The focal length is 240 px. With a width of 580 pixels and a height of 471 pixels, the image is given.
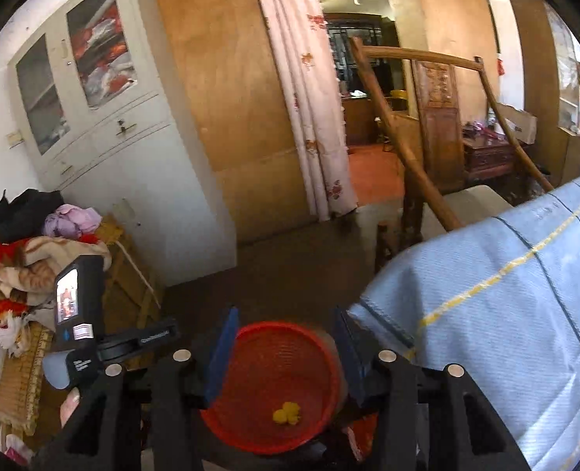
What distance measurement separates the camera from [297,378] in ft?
1.412

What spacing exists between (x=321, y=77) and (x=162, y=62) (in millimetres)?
859

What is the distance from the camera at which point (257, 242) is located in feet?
5.094

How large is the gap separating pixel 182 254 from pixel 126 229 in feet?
1.125

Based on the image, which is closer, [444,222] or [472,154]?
[444,222]

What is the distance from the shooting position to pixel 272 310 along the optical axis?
1.077 meters

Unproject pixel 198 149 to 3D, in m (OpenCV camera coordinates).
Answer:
(-0.475, -0.456, 1.139)

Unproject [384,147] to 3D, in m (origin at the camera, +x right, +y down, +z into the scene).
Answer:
(1.209, -1.138, 2.771)

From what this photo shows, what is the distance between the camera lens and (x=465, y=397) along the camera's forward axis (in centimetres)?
4.9

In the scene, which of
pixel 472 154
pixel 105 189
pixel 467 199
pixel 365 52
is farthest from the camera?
pixel 472 154

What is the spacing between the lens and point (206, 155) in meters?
1.314

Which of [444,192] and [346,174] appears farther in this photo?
[346,174]

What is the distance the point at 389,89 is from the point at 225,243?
3443 mm

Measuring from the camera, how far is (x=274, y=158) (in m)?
1.425

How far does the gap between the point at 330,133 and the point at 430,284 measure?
4.592 feet

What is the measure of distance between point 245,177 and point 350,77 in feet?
8.931

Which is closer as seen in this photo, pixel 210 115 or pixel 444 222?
pixel 444 222

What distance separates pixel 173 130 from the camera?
0.840m

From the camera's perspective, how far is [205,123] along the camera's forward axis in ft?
3.952

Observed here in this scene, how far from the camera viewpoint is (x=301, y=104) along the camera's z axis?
1224 mm

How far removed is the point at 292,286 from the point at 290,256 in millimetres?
220

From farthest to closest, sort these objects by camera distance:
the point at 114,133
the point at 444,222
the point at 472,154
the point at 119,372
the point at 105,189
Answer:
1. the point at 472,154
2. the point at 105,189
3. the point at 114,133
4. the point at 444,222
5. the point at 119,372

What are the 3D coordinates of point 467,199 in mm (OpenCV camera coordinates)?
(567, -124, 609)
